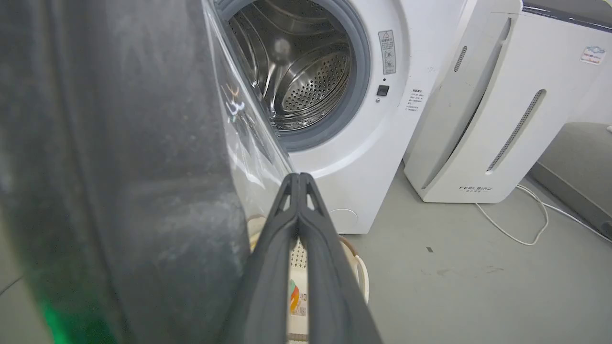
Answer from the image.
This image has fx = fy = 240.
Is the spot at (382, 296) or the spot at (374, 37) the nearer one?
(a) the spot at (374, 37) (b) the spot at (382, 296)
a
Is the spot at (391, 140) or the spot at (487, 64) the nearer one?
(a) the spot at (487, 64) (b) the spot at (391, 140)
b
depth of the spot at (322, 36)
(a) 1385 mm (b) 697 mm (c) 351 mm
b
How far off is the spot at (322, 36) from the spot at (374, 37)?
(a) 321 mm (b) 159 mm (c) 39 mm (d) 79 mm
a
Tell me how far into the scene the spot at (367, 255) sits, measured from the camera.
(a) 363 mm (b) 715 mm (c) 1409 mm (d) 184 mm
b
Depth of the spot at (487, 318) from the viewer?
(a) 2109 mm (b) 905 mm (c) 1381 mm (d) 593 mm
d
